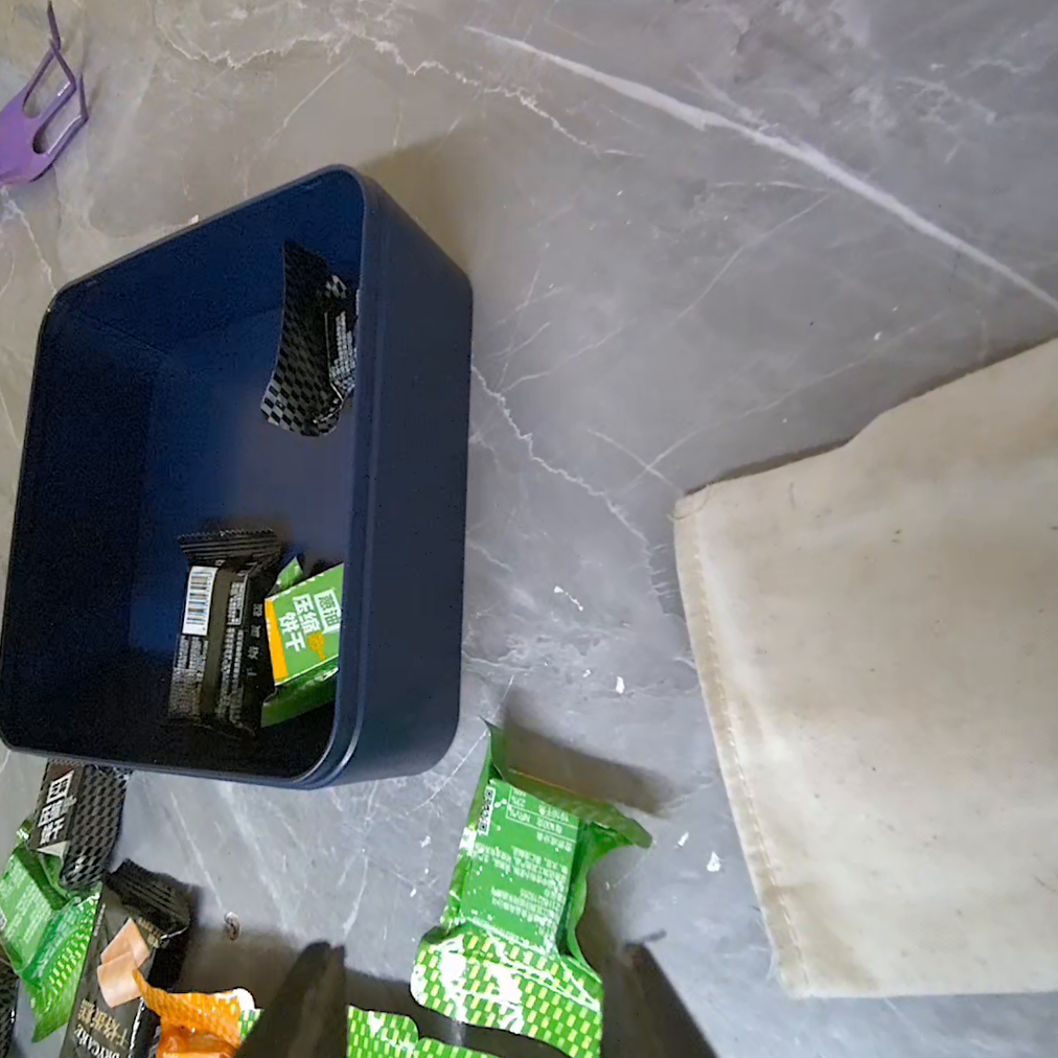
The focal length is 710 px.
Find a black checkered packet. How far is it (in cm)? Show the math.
Location: (311, 386)
Endpoints: (302, 434), (327, 263)
Size in pixels = sqrt((327 - 302)^2 + (434 - 263)^2) = 173 px
Physical size ≈ 6.3 cm
Distance = focal length * physical size / size in pixels = 710 * 6.3 / 173 = 25.9 cm
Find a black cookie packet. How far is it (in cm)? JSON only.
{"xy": [143, 900], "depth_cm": 29.9}
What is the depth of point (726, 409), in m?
0.215
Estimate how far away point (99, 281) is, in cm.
29.7
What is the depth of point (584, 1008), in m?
0.204
